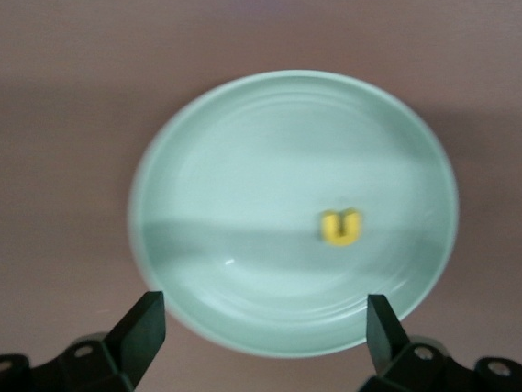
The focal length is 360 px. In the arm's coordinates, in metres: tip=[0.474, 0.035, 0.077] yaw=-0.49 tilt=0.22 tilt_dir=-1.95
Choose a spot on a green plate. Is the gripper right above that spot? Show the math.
Green plate: at (239, 176)
Where the gripper would land: (271, 224)
Offset right in the picture ≈ -0.020 m
Offset up in the picture ≈ 0.035 m
Picture right, in the arm's axes = (cos(yaw), sin(yaw)) = (cos(-0.49), sin(-0.49)) = (0.882, -0.471)
Picture up, in the arm's axes = (-sin(yaw), cos(yaw)) = (0.471, 0.882)
Move = offset right × picture right + offset up × picture up = -0.020 × (0.882, -0.471) + 0.035 × (0.471, 0.882) = (-0.001, 0.040) m
Goal = tip + move = (0.474, 0.035) + (-0.001, 0.040) = (0.473, 0.075) m
Length of the move = √((-0.001)² + 0.040²) = 0.040 m
Lined up (within 0.02 m)? 0.040 ≥ 0.02, so no
